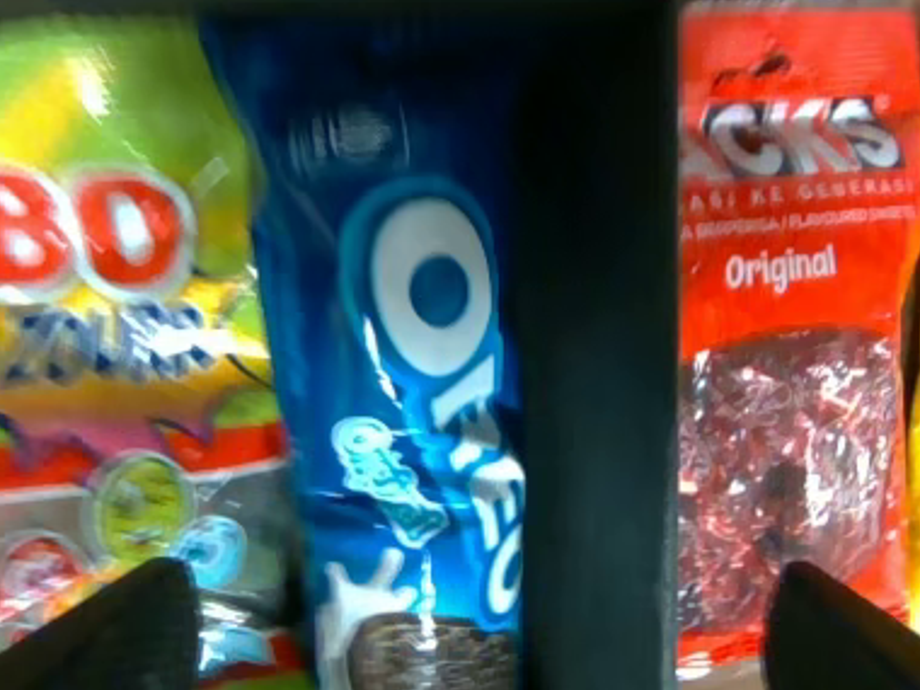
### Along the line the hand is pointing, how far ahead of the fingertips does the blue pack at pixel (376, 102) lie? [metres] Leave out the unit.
0.055

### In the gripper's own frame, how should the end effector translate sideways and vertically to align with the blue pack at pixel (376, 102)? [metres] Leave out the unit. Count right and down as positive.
(-0.015, -0.049)

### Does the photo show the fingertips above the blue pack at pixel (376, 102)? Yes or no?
no

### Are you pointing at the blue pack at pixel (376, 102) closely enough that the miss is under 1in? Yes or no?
no

